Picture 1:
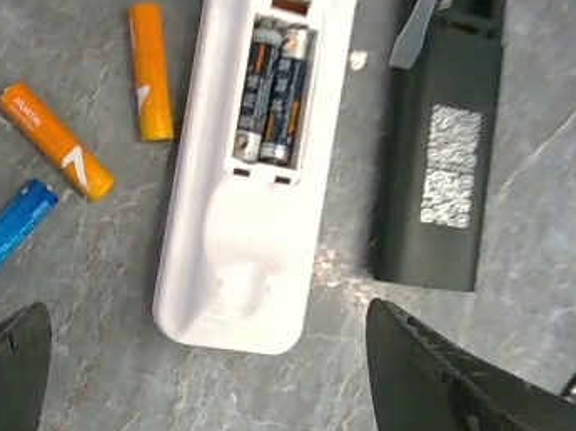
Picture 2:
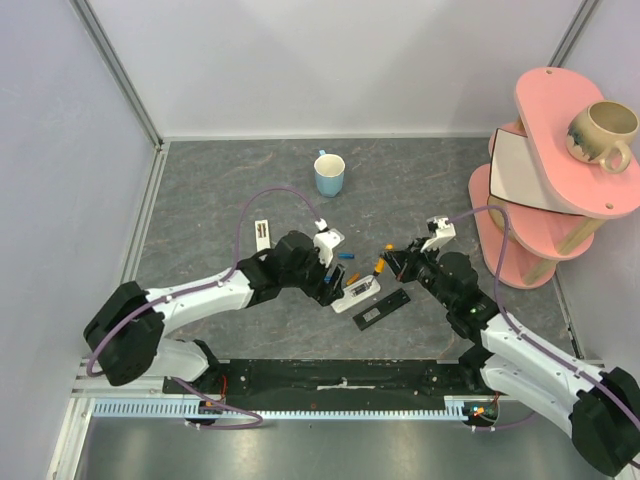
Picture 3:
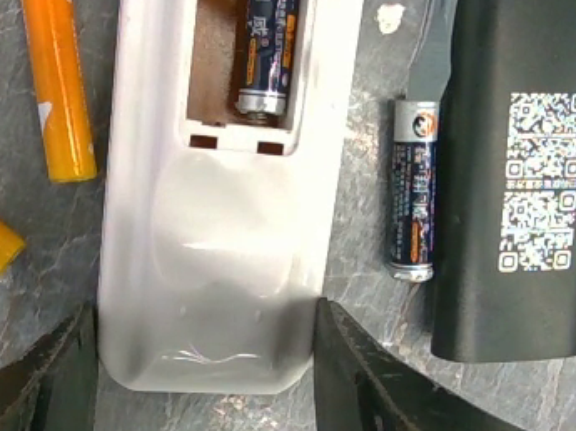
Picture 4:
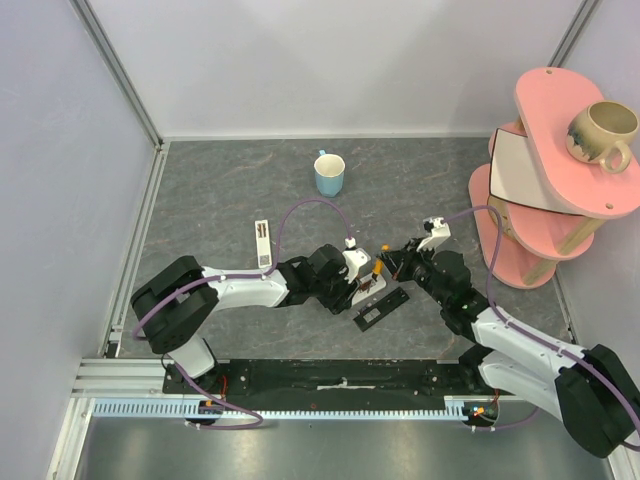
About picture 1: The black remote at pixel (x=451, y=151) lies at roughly 9 inches from the camera.
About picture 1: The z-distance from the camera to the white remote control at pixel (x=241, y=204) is 8 inches.
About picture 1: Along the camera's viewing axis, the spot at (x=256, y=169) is 8 inches out.
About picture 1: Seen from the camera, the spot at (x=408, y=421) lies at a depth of 5 inches.
